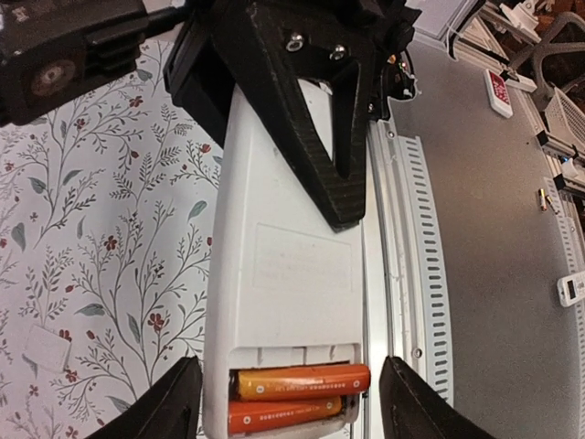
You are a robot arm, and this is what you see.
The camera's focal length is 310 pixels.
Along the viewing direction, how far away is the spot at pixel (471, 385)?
Approx. 288 mm.
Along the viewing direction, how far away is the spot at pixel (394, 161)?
Approx. 384 mm.
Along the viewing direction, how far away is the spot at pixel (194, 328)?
Approx. 258 mm.
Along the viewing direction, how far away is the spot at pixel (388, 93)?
Approx. 421 mm.
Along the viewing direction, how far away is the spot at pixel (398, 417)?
Approx. 77 mm.
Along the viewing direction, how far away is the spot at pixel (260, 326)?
Approx. 79 mm.
